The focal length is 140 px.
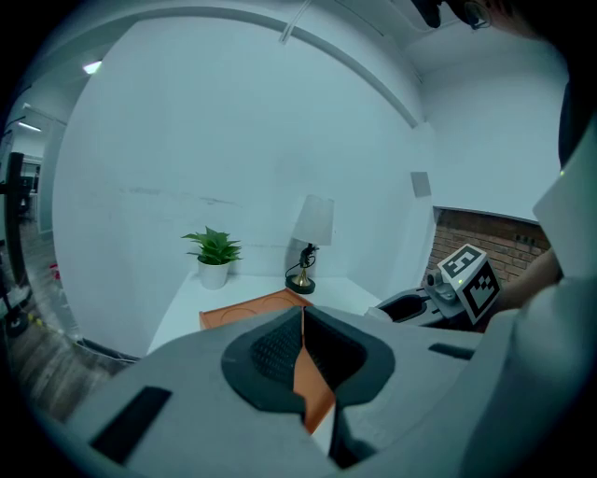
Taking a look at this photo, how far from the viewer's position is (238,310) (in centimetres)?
27.7

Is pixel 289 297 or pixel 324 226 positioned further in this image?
pixel 324 226

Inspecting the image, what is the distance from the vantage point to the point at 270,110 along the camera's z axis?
48.1cm

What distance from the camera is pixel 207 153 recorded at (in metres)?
0.433

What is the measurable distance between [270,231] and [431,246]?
1.455m

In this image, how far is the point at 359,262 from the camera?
2.842ft

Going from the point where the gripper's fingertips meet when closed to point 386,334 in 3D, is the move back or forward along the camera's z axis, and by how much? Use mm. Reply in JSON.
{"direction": "back", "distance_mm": 55}

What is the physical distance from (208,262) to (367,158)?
0.953 meters

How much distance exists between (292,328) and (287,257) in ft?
1.868

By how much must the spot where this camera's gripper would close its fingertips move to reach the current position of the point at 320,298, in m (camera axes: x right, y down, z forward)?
(0.074, 0.192, 0.434)

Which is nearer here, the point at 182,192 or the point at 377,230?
the point at 182,192

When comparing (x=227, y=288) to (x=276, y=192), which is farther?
(x=276, y=192)

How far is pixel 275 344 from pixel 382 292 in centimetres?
132.0

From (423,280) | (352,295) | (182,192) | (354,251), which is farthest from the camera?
(423,280)

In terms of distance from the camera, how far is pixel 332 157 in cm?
64.6

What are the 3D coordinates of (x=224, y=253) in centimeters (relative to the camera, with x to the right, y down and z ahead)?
(-25.2, 5.2, 43.6)

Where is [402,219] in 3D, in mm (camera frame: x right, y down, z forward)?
(836, -148, 1005)

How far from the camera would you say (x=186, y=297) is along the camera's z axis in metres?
0.341

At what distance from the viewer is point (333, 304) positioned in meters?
0.510

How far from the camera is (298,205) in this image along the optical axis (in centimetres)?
62.4

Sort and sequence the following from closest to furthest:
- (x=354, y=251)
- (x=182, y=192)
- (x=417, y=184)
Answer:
(x=182, y=192), (x=354, y=251), (x=417, y=184)

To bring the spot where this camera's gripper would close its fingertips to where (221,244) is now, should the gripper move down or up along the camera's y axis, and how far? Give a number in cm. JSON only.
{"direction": "up", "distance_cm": 3.3}

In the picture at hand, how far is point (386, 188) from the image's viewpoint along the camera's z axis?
33.61 inches

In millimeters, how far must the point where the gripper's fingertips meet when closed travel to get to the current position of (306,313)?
14

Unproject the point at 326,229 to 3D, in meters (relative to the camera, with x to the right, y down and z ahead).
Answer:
(0.096, -0.032, 0.518)

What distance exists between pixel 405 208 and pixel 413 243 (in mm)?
314

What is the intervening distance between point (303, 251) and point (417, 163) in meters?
1.379
